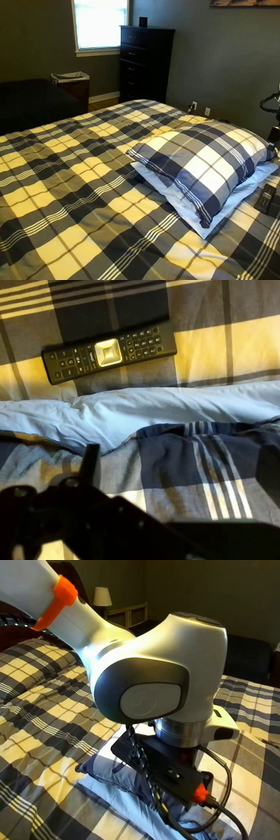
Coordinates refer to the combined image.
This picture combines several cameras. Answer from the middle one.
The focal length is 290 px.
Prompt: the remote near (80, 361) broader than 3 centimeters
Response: Yes.

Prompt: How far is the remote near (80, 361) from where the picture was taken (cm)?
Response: Roughly 41.0 centimeters.

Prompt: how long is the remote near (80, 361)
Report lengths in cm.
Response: Roughly 18.7 centimeters.

